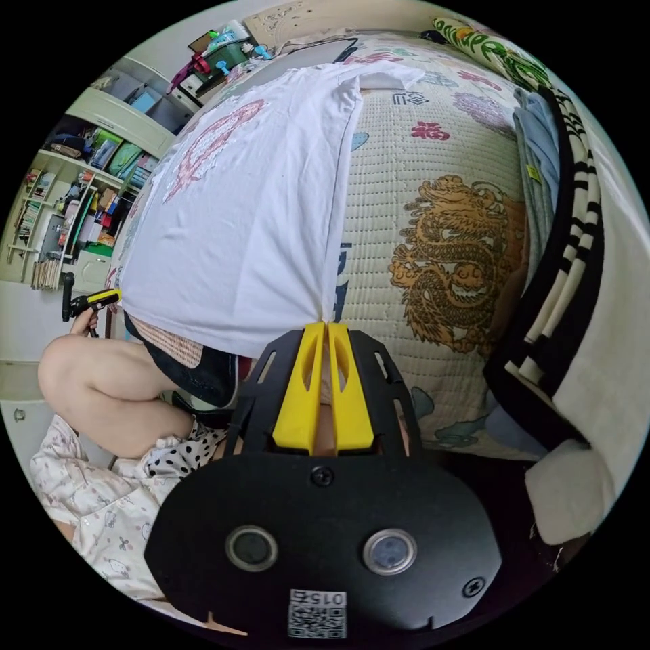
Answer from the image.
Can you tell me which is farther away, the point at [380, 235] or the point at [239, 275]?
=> The point at [239, 275].
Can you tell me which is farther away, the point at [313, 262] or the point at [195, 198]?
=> The point at [195, 198].
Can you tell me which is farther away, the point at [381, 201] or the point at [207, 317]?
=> The point at [207, 317].
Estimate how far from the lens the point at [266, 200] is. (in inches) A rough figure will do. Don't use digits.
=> Eleven inches.
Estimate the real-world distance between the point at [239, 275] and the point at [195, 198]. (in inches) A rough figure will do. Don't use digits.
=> Twelve inches.
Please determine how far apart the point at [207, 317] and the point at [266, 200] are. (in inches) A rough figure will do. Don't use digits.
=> Nine inches.
